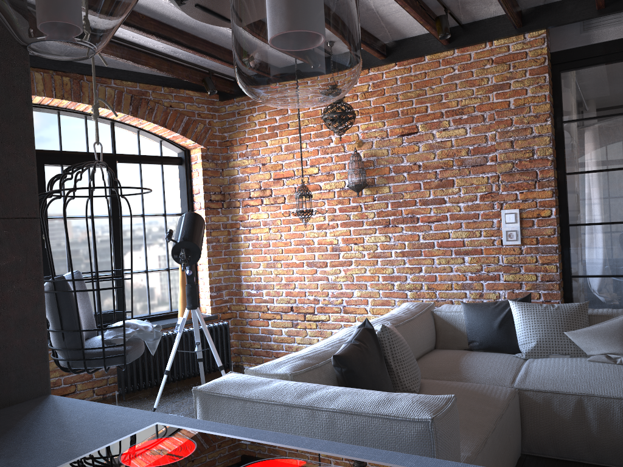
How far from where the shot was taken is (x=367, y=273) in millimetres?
4539

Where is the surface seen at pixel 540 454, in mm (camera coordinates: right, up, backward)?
(1201, -1141, -2829)

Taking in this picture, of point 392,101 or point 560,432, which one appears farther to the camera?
point 392,101

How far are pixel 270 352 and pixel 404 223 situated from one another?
1.81 m

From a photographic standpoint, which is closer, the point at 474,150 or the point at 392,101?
the point at 474,150

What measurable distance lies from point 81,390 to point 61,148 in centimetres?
200

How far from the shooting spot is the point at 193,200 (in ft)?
17.3

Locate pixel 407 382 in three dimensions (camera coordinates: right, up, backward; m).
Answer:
(0.49, -0.74, -2.73)

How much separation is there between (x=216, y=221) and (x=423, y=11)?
2.69 metres

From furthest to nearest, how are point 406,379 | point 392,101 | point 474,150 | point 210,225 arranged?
point 210,225 > point 392,101 > point 474,150 > point 406,379

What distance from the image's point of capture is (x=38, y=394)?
1.50m

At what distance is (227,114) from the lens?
5.22 metres

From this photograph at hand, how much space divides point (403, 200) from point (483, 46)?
129 centimetres

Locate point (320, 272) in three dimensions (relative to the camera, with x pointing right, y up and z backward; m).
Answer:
(0.08, -0.31, -4.77)

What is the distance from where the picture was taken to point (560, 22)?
12.1 ft

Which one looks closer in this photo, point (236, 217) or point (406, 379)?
point (406, 379)

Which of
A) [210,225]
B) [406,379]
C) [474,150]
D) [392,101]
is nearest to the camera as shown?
[406,379]

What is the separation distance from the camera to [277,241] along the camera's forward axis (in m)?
4.99

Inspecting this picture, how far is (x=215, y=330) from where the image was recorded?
4.92m

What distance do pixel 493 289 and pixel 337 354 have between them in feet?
6.59

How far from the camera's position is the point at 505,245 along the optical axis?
3.96 metres

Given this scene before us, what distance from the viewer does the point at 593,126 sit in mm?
3825

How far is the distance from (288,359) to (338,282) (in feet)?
7.09
